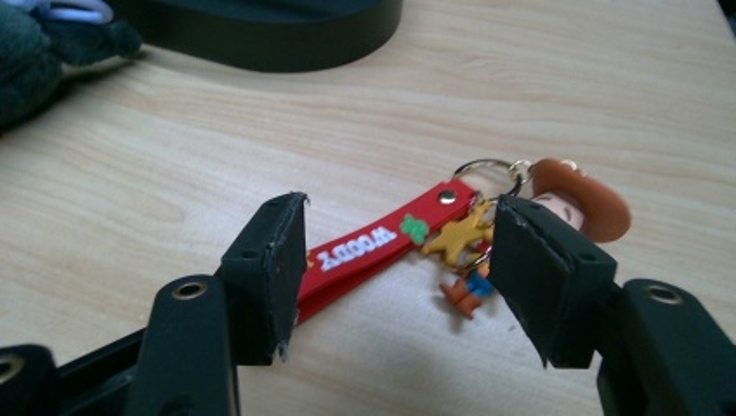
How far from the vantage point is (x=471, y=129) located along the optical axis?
0.635 feet

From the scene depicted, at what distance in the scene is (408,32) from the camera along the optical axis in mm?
239

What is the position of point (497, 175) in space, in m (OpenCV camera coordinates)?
(0.061, -0.015, 0.177)

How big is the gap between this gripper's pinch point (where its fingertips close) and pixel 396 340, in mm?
44

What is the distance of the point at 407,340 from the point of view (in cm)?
13.1

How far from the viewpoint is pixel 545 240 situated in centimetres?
7.8

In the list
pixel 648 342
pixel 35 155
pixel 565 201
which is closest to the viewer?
pixel 648 342

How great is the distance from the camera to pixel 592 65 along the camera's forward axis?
23.5cm

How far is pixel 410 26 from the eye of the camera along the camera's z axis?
243mm

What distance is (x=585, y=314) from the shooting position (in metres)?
0.07

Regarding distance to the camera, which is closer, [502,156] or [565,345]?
[565,345]

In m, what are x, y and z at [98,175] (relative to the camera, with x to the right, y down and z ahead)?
(-0.115, -0.014, 0.160)

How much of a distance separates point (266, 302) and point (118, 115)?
16.2cm

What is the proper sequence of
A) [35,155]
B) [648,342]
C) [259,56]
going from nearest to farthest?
1. [648,342]
2. [35,155]
3. [259,56]

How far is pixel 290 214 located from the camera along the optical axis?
0.09 meters

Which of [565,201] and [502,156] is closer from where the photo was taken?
[565,201]

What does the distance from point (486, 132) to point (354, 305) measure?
0.11 meters

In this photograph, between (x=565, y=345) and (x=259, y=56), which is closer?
(x=565, y=345)

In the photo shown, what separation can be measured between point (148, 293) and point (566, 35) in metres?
0.28

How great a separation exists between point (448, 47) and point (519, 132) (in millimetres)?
77

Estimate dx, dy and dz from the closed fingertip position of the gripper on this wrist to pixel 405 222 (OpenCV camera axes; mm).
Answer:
(6, -1, 36)

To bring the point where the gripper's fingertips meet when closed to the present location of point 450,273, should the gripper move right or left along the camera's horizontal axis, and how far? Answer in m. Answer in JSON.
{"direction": "right", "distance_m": 0.023}

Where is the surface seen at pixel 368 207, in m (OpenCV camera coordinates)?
(0.001, 0.000, 0.162)

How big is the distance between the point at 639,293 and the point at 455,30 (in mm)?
223

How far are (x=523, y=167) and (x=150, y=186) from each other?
0.547 feet

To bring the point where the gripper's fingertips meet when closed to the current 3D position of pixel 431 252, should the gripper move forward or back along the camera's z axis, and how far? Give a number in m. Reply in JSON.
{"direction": "forward", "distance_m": 0.035}

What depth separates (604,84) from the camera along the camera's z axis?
0.22 metres
